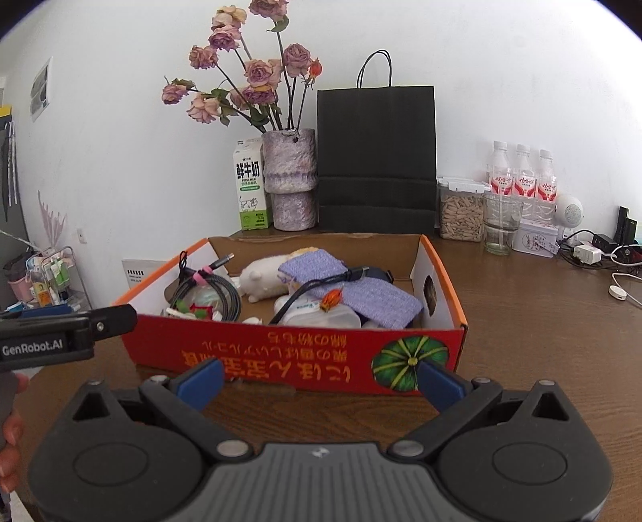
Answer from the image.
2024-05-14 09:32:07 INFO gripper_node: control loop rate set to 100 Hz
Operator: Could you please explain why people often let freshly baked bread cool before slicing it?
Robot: Cooling lets the crumb set, so the bread slices cleanly instead of turning gummy.
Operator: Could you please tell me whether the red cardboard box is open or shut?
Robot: It is open.
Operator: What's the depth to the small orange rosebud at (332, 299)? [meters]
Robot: 0.258 meters
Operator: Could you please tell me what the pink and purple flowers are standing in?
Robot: A marbled pinkish vase.
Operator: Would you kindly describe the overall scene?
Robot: A brown table against a white wall holds an open red box filled with cables and assorted items. Behind it are a vase of flowers, a green and white carton, a black paper bag, a clear tub, a drinking glass and some bottles, with white and black cables to the right. Black gripper parts with blue tips are visible in the foreground.
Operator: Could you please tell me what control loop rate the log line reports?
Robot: 100 Hz
